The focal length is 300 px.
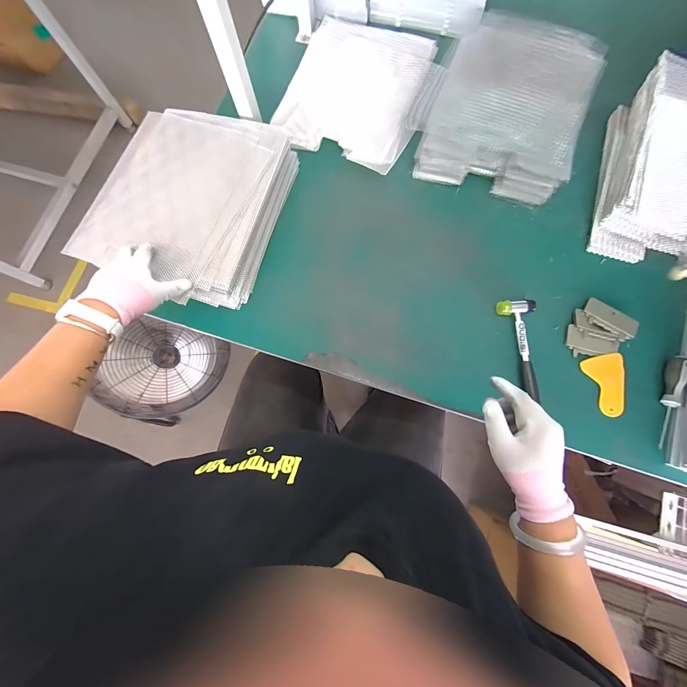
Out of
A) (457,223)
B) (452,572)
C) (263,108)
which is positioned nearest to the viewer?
(452,572)

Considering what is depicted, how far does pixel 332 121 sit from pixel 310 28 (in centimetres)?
27.2

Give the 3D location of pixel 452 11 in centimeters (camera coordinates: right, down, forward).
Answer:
(24.0, -72.9, 65.8)

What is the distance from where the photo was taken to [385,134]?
0.634 metres

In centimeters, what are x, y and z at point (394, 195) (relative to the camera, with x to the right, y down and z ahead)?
(10.7, -31.2, 63.0)

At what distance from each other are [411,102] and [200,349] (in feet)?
3.118

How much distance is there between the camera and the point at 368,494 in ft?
0.925

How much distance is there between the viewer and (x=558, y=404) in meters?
0.550

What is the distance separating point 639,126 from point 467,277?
391 mm

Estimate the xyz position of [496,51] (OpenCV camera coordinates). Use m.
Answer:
(0.313, -0.596, 0.611)

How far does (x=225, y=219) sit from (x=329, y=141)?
11.64 inches

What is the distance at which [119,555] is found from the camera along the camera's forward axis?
196 mm

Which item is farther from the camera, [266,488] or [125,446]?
[125,446]

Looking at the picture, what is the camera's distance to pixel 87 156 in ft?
4.621

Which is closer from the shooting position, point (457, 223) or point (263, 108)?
point (457, 223)

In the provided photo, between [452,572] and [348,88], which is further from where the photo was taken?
[348,88]

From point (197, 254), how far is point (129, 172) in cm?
22.6

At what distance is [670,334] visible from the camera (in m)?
0.520

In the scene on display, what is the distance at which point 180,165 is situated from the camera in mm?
561

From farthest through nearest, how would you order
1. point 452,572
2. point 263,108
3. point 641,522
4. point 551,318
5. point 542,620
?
point 641,522, point 263,108, point 551,318, point 542,620, point 452,572

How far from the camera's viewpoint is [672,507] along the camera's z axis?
61.9 centimetres

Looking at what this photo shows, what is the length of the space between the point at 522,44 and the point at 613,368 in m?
0.655

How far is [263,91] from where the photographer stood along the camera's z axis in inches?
28.17
